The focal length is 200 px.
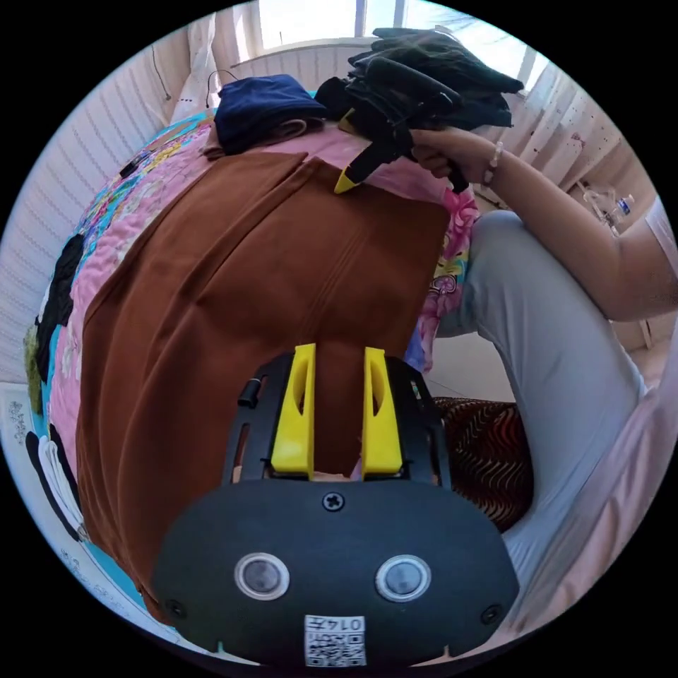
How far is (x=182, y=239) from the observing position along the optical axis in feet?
0.711

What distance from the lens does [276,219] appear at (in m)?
0.201

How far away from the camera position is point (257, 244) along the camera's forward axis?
0.619 ft

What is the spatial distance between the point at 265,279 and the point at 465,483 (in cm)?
43.8

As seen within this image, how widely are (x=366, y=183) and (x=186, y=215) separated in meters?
0.297

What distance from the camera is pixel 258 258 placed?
0.604 feet

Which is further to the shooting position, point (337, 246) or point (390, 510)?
point (337, 246)

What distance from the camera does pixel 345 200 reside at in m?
0.213

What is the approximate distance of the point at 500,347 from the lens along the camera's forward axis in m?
0.236

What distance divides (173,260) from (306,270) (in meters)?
0.216

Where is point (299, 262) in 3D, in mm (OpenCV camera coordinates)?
(-44, -84, 188)

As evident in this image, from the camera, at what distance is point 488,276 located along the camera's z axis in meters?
0.232

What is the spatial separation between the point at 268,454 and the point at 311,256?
0.182 metres

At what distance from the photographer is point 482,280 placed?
0.794 ft

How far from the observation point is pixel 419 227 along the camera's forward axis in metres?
0.214

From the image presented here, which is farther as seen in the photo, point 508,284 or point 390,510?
point 508,284

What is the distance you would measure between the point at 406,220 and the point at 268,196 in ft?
0.600

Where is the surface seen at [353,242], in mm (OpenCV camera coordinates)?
(12, -111, 197)

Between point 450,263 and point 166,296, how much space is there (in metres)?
0.413

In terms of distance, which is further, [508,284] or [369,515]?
[508,284]

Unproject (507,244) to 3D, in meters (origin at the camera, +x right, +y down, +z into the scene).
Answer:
(0.241, -0.148, 0.207)
